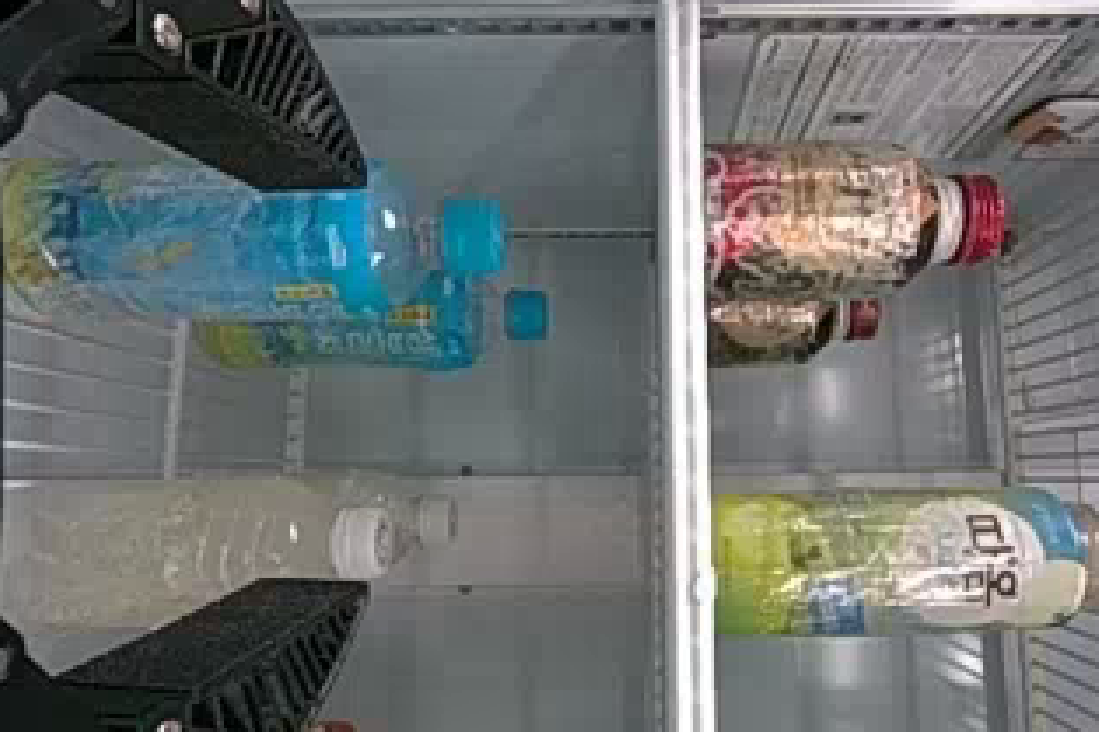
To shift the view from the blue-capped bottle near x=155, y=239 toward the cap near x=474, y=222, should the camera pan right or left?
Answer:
right
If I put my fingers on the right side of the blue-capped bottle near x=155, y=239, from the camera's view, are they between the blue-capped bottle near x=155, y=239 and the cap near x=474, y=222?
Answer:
yes
